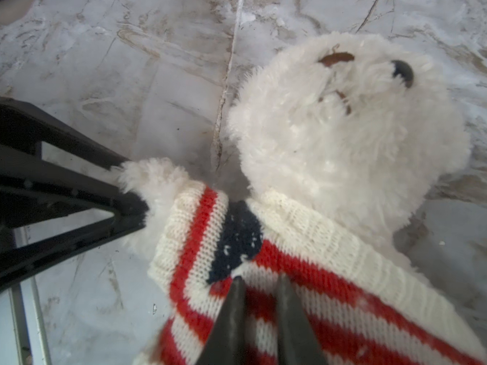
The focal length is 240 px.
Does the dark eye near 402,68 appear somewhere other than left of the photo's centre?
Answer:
yes
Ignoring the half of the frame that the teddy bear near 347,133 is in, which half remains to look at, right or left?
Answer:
left
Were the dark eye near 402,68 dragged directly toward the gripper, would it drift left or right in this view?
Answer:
left
